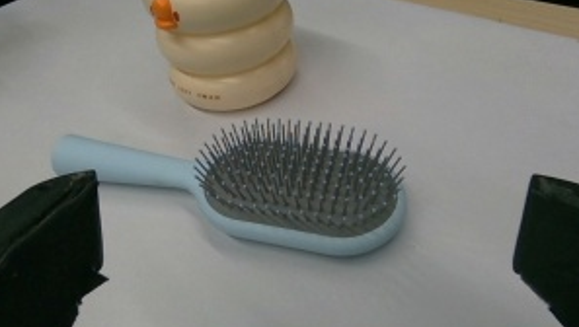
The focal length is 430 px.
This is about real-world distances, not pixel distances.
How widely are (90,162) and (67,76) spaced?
16.4 centimetres

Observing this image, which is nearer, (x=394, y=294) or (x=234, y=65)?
(x=394, y=294)

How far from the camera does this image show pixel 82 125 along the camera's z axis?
1.080ft

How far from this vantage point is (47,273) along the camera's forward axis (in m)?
0.066

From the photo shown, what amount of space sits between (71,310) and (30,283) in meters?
0.013

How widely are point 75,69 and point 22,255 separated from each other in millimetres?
386

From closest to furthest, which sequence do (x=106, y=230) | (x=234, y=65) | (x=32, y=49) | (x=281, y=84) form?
1. (x=106, y=230)
2. (x=234, y=65)
3. (x=281, y=84)
4. (x=32, y=49)

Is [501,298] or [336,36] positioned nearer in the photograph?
[501,298]

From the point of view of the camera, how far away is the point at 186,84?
1.002ft

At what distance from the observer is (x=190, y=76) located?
0.991ft

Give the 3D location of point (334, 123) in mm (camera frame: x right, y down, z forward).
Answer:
(31, -28, 302)

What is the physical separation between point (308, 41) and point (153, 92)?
0.146 meters

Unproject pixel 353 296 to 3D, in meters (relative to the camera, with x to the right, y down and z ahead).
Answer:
(0.031, 0.065, 0.211)

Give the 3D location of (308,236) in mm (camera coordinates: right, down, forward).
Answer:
(10, 37, 218)

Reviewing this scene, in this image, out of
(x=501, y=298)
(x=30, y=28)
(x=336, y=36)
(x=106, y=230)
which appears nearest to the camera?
(x=501, y=298)

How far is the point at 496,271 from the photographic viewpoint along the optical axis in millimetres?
214

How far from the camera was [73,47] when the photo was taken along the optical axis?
424 millimetres

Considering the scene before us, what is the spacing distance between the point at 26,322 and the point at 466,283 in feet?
0.648

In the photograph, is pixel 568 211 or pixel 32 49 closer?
pixel 568 211

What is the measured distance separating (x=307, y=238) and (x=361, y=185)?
40mm

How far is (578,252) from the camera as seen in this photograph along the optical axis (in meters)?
0.072

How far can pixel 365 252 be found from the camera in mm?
218

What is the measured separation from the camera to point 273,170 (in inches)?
9.28
